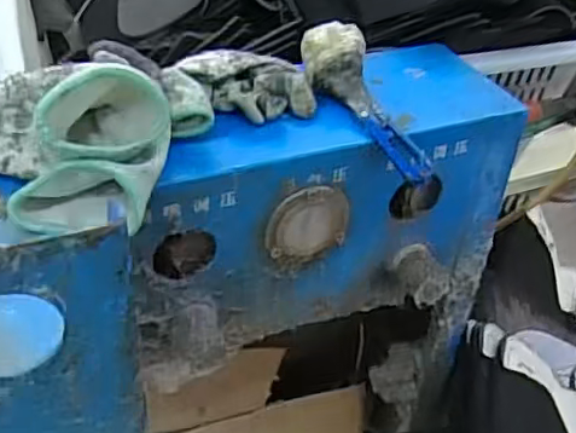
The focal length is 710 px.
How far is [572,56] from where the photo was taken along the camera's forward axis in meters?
0.643

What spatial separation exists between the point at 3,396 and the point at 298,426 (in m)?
0.578

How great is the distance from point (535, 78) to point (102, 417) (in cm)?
58.1

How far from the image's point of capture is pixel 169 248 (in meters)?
0.421

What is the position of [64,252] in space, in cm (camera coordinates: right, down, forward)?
(-4.7, 0.8, 15.0)

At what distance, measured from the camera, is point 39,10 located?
74.2 cm

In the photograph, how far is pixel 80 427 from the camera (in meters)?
0.185

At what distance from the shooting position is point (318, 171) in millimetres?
434

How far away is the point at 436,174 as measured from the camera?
0.480 meters

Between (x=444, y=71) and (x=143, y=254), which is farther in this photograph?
(x=444, y=71)

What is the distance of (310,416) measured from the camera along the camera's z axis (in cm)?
71.5

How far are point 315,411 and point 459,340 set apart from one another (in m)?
0.183

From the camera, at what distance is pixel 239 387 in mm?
634

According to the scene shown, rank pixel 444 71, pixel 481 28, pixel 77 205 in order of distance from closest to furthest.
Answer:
pixel 77 205
pixel 444 71
pixel 481 28

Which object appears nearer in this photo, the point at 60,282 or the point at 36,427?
the point at 60,282

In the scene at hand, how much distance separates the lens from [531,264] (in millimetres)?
736

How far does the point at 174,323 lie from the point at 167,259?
0.046 metres

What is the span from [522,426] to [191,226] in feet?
1.122

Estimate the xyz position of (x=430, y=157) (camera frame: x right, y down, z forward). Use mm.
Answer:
(93, -38, 467)

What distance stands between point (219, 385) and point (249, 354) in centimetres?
3.7

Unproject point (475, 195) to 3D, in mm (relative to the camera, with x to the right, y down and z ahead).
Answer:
(133, -15, 508)

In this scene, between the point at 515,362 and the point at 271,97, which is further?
the point at 515,362

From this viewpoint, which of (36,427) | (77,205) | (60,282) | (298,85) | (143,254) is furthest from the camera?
(298,85)
